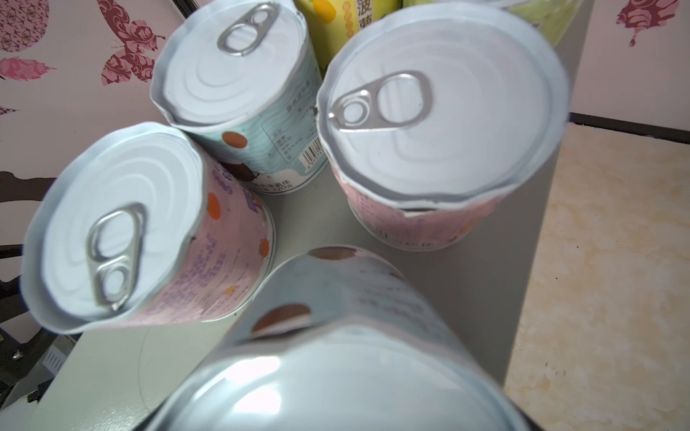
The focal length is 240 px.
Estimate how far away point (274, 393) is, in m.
0.06
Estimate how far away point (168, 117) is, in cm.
9.9
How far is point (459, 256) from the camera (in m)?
0.12
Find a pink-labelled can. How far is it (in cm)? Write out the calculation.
Pixel: (149, 241)
Endpoints: (135, 125), (153, 324)
Apparent size = sqrt((153 - 135)^2 + (324 - 125)^2) = 200 px
Real size ≈ 7.6 cm
Depth = focal length * real size / apparent size = 240 * 7.6 / 200 = 9.1 cm
